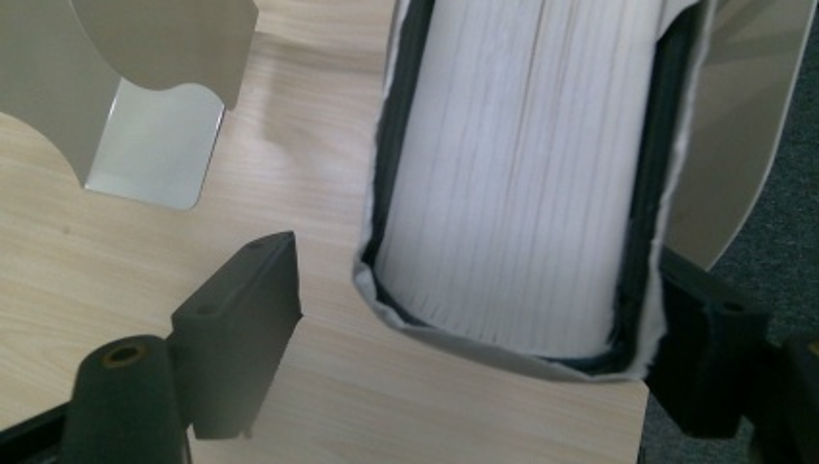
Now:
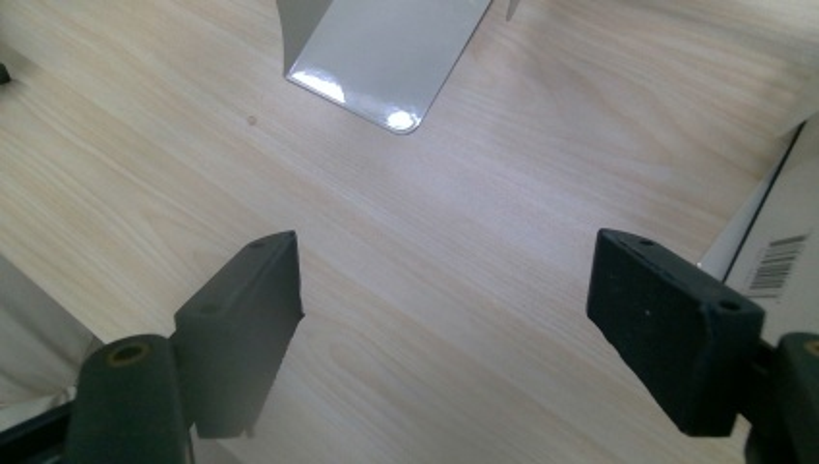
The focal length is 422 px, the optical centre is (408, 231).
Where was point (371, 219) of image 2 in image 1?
[180, 281]
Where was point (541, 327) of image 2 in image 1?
[320, 322]
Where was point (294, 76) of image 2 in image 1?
[91, 185]
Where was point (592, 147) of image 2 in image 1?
[324, 182]
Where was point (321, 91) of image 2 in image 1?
[116, 192]
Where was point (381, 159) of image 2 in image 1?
[176, 233]
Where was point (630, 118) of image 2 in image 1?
[346, 153]
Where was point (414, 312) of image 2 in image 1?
hidden
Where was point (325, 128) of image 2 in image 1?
[127, 220]
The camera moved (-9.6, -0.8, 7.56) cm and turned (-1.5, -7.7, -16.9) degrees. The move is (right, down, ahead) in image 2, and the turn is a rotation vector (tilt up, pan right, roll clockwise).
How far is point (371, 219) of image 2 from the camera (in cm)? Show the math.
Match in image 1: (180, 281)
Lens distortion: small
Corrected for the turn = (180, 281) rotated by (1.5, 7.7, 16.9) degrees = (245, 211)
Parallax in x = 245 - 371 = -126 px
Pixels from centre = 245 - 408 = -163 px
Depth = (focal length × move right - pixels from centre × move ahead) / parallax = (422 × (-9.6) - (-163) × 7.56) / (-126) = (-4051.2 - (-1232.28)) / (-126) = -2818.92 / (-126) = 22.4 cm
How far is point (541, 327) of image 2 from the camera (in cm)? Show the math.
Match in image 1: (320, 322)
Lens distortion: small
Corrected for the turn = (320, 322) rotated by (1.5, 7.7, 16.9) degrees = (357, 288)
Parallax in x = 357 - 541 = -184 px
Pixels from centre = 357 - 408 = -51 px
Depth = (focal length × move right - pixels from centre × move ahead) / parallax = (422 × (-9.6) - (-51) × 7.56) / (-184) = (-4051.2 - (-385.56)) / (-184) = -3665.64 / (-184) = 19.9 cm
